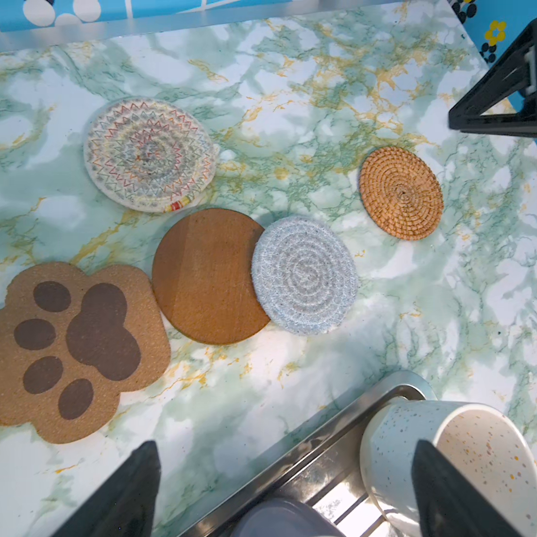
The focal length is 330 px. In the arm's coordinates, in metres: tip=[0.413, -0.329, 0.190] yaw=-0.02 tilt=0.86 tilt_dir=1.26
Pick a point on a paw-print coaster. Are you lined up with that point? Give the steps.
Paw-print coaster: pixel (75, 344)
Where the gripper would land if it went straight down: (209, 421)
Offset right in the picture ≈ -0.099 m
Offset up in the picture ≈ 0.049 m
Picture right, in the arm's axes = (cos(yaw), sin(yaw)) = (cos(-0.02), sin(-0.02)) = (1.000, -0.020)
Picture up, in the arm's axes = (-sin(yaw), cos(yaw)) = (0.020, 1.000)
Move = offset right * picture right + offset up * picture up = -0.099 * (1.000, -0.020) + 0.049 * (0.020, 1.000) = (-0.098, 0.051) m
Target = tip + move = (0.413, -0.329) + (-0.098, 0.051) = (0.315, -0.278) m
Length of the move = sqrt((-0.098)^2 + 0.051^2) = 0.110 m
Lined up (within 0.02 m)? 0.110 >= 0.02, so no
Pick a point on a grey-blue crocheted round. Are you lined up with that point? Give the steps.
Grey-blue crocheted round: pixel (304, 276)
Where the gripper would land if it went straight down: (209, 421)
Offset right in the picture ≈ 0.074 m
Offset up in the picture ≈ 0.112 m
Picture right, in the arm's axes = (cos(yaw), sin(yaw)) = (cos(-0.02), sin(-0.02)) = (1.000, -0.020)
Picture up, in the arm's axes = (-sin(yaw), cos(yaw)) = (0.020, 1.000)
Move = offset right * picture right + offset up * picture up = 0.074 * (1.000, -0.020) + 0.112 * (0.020, 1.000) = (0.076, 0.111) m
Target = tip + move = (0.413, -0.329) + (0.076, 0.111) = (0.489, -0.218) m
Length of the move = sqrt(0.076^2 + 0.111^2) = 0.135 m
Lined up (within 0.02 m)? 0.135 >= 0.02, so no
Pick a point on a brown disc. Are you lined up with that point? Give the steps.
Brown disc: pixel (201, 277)
Where the gripper would land if it went straight down: (209, 421)
Offset right in the picture ≈ -0.016 m
Offset up in the picture ≈ 0.103 m
Picture right, in the arm's axes = (cos(yaw), sin(yaw)) = (cos(-0.02), sin(-0.02)) = (1.000, -0.020)
Picture up, in the arm's axes = (-sin(yaw), cos(yaw)) = (0.020, 1.000)
Move = offset right * picture right + offset up * picture up = -0.016 * (1.000, -0.020) + 0.103 * (0.020, 1.000) = (-0.014, 0.103) m
Target = tip + move = (0.413, -0.329) + (-0.014, 0.103) = (0.399, -0.226) m
Length of the move = sqrt((-0.014)^2 + 0.103^2) = 0.104 m
Lined up (within 0.02 m)? 0.104 >= 0.02, so no
